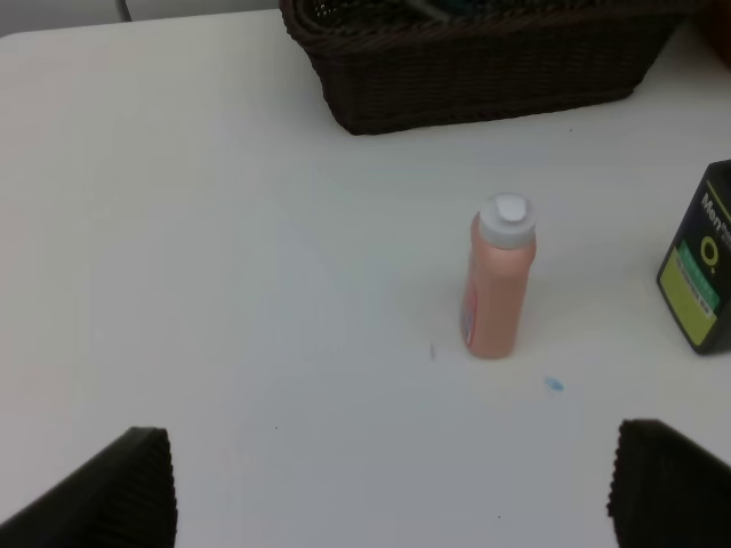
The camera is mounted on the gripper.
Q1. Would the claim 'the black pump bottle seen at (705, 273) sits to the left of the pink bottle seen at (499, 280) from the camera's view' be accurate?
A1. No

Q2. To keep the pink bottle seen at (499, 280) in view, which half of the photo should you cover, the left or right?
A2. Left

